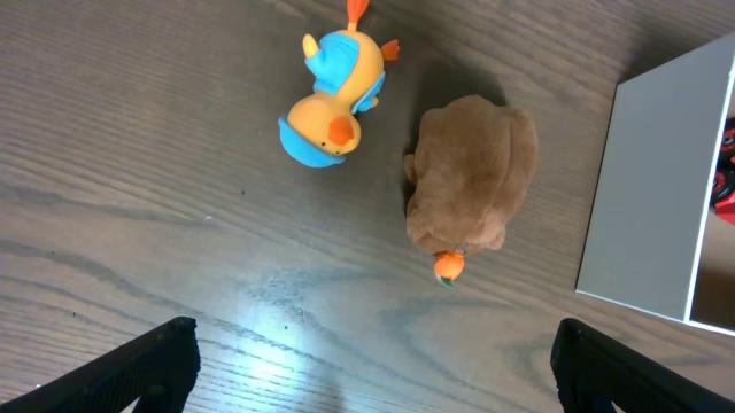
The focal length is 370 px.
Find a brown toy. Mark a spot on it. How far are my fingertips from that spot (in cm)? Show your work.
Where the fingertips would meet: pixel (366, 339), depth ≈ 9.5 cm
Brown toy: pixel (471, 165), depth ≈ 22.4 cm
Ahead = object depth − fingertip depth = 22.4 − 9.5 = 12.9 cm
Right of the fingertips ≈ 6.2 cm
Down from the fingertips ≈ -5.9 cm
Total distance = √(ahead² + right² + down²) = √(12.9² + 6.2² + (-5.9)²) = 15.5 cm
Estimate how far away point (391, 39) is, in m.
0.308
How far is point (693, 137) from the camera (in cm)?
23.9
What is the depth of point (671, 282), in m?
0.228
